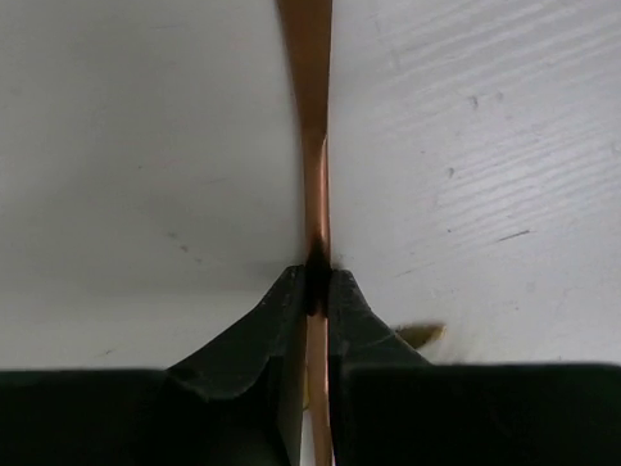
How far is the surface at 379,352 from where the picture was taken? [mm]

Maybe 84mm.

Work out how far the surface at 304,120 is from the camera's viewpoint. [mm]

Its depth is about 129mm.

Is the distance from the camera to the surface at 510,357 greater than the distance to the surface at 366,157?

Yep.

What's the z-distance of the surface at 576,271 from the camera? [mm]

Close to 153mm.

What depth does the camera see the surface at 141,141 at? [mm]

132mm from the camera.

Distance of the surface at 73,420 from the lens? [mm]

33mm from the camera.

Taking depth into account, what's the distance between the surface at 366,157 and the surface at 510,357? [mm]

Around 90mm.

